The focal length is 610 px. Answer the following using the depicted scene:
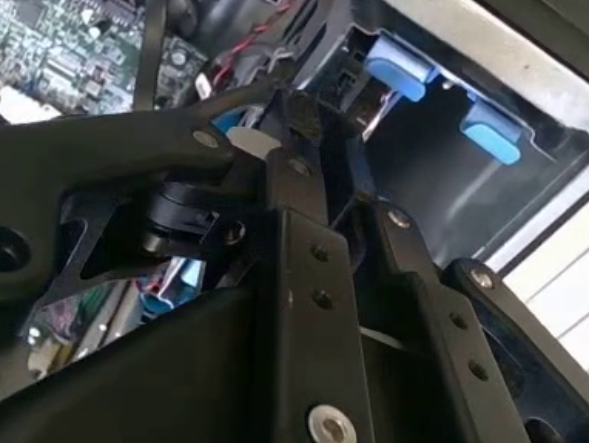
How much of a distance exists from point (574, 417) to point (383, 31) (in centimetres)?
9.3

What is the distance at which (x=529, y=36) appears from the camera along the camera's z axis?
0.129 m

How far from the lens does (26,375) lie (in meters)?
0.070

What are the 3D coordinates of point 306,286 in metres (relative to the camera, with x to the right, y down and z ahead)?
(0.002, 0.009, 0.084)

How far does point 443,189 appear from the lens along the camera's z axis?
21.9cm

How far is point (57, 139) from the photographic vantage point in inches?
3.49

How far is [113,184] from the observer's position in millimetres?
91

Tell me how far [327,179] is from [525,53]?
0.052 metres

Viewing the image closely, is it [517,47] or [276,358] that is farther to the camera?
[517,47]

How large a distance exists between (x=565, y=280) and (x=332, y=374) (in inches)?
13.95

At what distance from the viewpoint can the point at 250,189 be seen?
11.1 centimetres

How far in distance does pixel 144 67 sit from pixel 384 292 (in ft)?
0.430

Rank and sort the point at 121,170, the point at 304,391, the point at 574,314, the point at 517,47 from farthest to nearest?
1. the point at 574,314
2. the point at 517,47
3. the point at 121,170
4. the point at 304,391

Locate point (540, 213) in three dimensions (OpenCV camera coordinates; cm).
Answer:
(6.4, -0.2, 16.0)

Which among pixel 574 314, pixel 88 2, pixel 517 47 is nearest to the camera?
pixel 517 47

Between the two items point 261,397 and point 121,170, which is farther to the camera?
point 121,170

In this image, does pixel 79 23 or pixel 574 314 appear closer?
pixel 79 23

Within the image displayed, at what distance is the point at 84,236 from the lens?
3.68 inches

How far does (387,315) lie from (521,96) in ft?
0.218

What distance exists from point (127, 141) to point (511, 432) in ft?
0.226

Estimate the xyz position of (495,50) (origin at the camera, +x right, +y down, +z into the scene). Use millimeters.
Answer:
(44, -38, 131)

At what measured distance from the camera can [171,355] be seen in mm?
74

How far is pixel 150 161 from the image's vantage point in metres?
0.096
